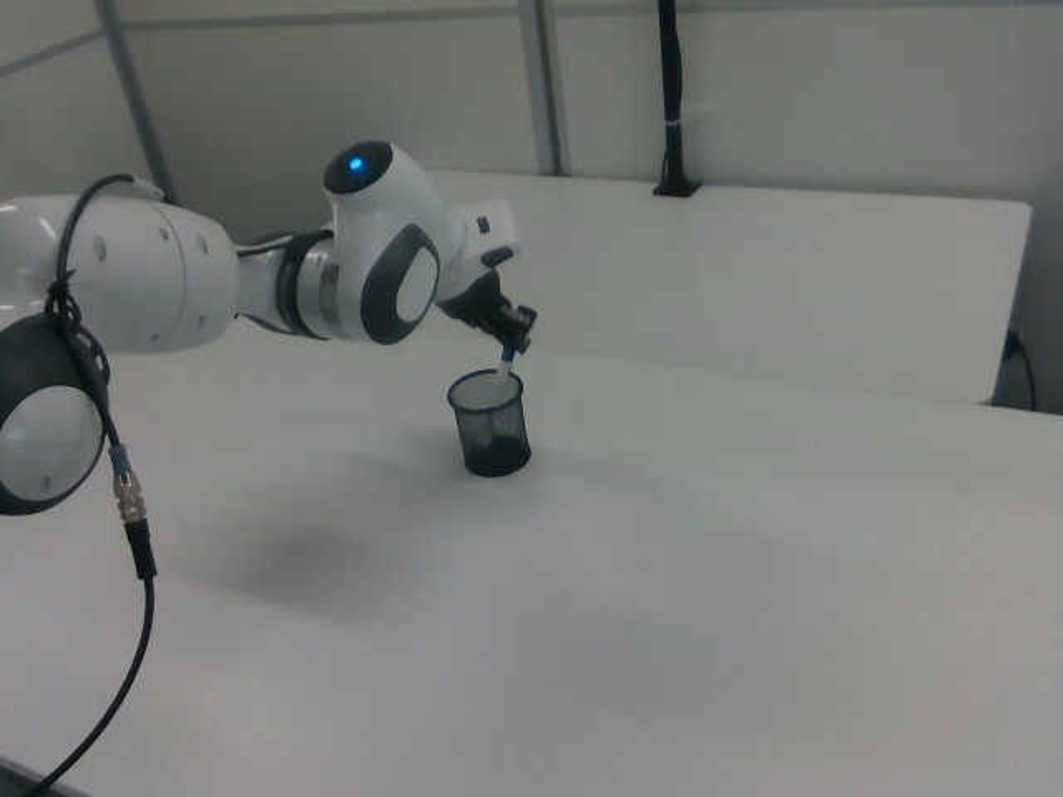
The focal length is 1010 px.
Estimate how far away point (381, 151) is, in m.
0.902
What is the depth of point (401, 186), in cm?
90.3
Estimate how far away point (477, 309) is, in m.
1.066
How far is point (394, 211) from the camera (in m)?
0.904
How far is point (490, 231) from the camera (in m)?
1.004
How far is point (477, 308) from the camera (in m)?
1.064
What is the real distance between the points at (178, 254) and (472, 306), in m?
0.413
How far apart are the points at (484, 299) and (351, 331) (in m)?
0.191
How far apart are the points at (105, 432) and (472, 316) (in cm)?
51.5
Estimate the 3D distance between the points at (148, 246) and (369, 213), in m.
0.258
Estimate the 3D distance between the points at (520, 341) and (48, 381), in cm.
62.8
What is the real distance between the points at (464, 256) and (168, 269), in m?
0.368
